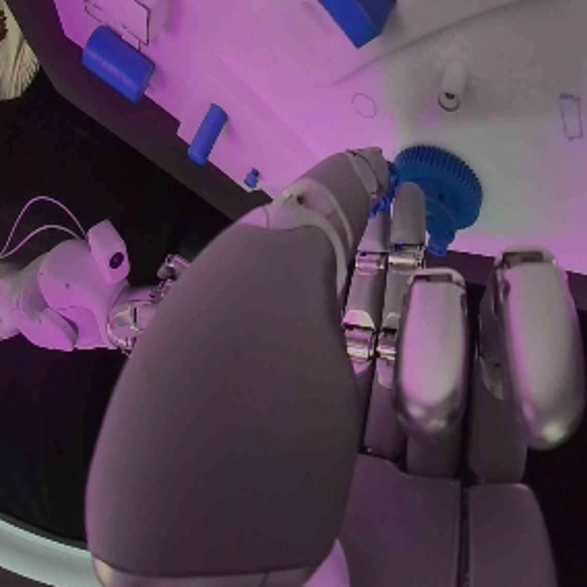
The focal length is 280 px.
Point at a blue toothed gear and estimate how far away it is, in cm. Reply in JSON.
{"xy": [451, 191], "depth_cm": 14.2}
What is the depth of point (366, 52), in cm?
10.0
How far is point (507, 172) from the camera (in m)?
0.121
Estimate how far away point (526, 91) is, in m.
0.079
